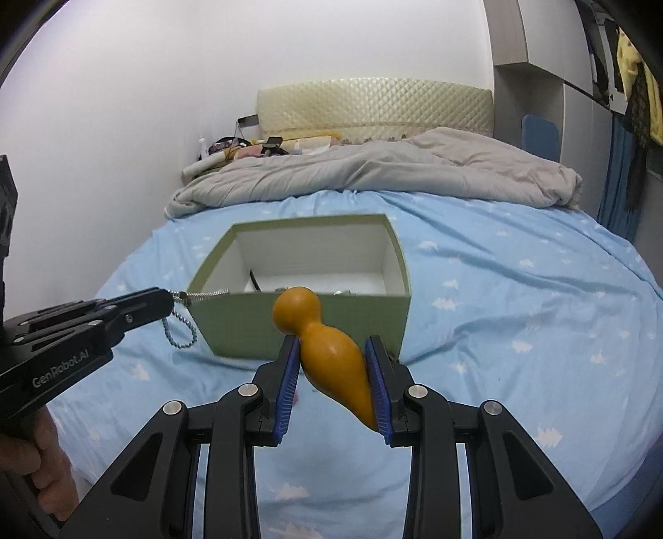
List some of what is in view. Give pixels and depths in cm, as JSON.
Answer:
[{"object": "orange gourd-shaped pendant", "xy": [327, 344], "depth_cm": 10.9}]

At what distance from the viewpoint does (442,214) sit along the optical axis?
1.903ft

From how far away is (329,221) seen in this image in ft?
1.222

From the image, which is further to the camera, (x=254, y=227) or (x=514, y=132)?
(x=514, y=132)

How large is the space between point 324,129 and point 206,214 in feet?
4.060

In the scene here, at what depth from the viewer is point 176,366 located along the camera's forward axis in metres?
0.288

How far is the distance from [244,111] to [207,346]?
6.370ft

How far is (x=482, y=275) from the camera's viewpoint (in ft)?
1.283

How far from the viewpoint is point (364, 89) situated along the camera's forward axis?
1.403m

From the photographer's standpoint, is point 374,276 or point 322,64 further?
point 322,64

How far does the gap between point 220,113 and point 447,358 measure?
217.4 cm

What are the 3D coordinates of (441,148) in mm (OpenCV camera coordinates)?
(524, -601, 1002)

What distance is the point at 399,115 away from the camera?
146.7cm

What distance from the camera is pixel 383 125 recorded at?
1.530m

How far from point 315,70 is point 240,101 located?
61.7 centimetres

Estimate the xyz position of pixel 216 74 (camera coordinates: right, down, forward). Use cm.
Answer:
(-88.4, -159.0, 138.2)

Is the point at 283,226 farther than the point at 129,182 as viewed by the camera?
No

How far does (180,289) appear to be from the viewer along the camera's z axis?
434 millimetres
